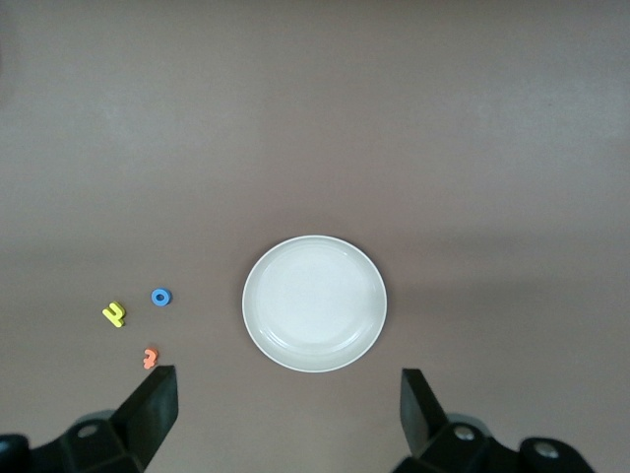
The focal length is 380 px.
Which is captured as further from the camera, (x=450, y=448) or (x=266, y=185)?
(x=266, y=185)

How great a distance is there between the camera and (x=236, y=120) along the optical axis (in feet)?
1.649

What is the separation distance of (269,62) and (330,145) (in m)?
0.131

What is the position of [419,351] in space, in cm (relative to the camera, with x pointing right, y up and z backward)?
(15.1, -16.7, -56.0)

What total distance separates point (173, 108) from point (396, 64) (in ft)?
0.972

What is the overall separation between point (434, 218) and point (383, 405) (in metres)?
0.293

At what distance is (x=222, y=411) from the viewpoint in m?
0.580

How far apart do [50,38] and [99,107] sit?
10.1 cm

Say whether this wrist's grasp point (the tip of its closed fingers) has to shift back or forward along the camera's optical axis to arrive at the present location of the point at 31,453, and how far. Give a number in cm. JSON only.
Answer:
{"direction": "back", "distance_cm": 6.0}

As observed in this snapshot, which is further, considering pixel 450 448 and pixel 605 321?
pixel 605 321

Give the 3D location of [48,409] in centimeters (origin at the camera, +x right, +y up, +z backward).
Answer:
(-41.3, -26.4, -58.0)

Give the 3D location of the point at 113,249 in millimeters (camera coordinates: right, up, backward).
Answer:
(-288, -17, -535)

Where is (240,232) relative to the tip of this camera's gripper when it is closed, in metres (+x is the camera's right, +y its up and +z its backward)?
(-0.096, 0.068, -0.366)

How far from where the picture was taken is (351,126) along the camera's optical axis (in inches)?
19.82

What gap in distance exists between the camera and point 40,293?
0.547 m

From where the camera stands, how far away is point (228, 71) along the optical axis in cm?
49.1

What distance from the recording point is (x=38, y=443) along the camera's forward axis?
0.591 metres

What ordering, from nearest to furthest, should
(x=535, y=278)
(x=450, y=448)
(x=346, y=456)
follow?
(x=450, y=448)
(x=535, y=278)
(x=346, y=456)

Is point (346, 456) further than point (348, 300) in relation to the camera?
Yes

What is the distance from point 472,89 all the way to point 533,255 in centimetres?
24.5

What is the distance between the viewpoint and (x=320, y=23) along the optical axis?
481 mm

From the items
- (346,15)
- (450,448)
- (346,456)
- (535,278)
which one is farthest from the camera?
(346,456)

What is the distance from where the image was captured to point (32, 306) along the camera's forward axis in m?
0.550

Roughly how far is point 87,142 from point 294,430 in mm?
512

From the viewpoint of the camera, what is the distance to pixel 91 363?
56.6cm

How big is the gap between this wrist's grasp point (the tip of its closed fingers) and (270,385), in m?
0.443

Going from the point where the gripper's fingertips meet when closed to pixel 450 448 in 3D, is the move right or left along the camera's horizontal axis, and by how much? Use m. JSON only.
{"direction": "right", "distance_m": 0.045}
